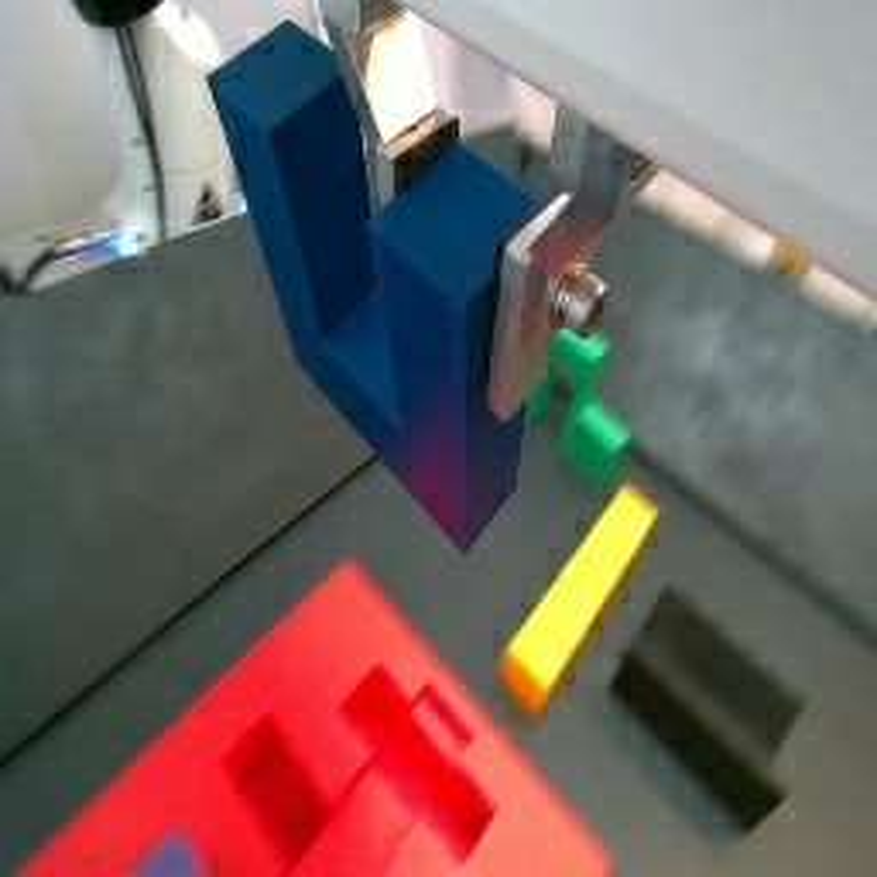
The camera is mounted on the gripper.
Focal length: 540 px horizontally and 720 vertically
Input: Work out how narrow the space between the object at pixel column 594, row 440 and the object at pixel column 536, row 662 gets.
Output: ~0.034 meters
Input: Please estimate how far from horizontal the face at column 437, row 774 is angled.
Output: ~82 deg
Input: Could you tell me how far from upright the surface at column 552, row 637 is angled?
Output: ~89 deg
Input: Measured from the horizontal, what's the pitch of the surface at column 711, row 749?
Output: ~89 deg
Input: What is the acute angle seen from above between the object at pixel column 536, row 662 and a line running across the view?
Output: ~49 deg
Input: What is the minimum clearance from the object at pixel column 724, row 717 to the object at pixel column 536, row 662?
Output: ~0.028 meters
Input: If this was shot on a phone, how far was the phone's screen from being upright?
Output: ~41 deg
